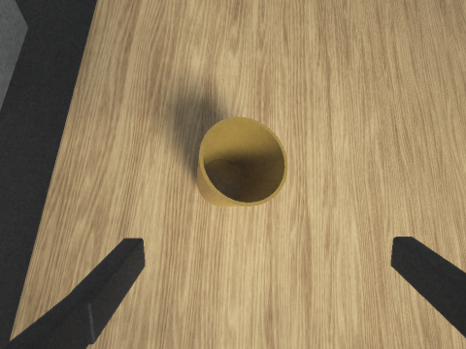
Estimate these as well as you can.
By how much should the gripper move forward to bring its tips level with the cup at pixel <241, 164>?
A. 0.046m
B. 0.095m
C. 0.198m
C
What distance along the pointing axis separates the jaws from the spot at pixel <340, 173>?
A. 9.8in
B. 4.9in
A
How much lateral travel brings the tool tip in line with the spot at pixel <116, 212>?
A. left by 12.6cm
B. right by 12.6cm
A
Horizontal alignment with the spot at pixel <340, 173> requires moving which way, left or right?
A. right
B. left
A
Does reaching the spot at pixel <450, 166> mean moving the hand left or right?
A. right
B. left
A
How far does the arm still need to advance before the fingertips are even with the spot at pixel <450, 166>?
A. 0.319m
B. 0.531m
A
